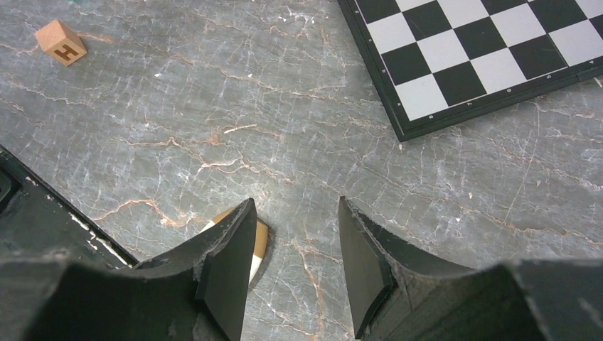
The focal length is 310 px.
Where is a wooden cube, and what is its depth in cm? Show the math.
Location: (61, 44)
Endpoints: (46, 52), (75, 33)
Size in the image = √((75 - 46)² + (52 - 33)²) = 35 px
True size ≈ 3.7 cm
Distance from the camera = focal length × true size / size in the image = 310 × 3.7 / 35 = 32.8 cm
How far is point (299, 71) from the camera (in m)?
0.316
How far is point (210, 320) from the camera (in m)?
0.072
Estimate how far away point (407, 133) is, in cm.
26.5
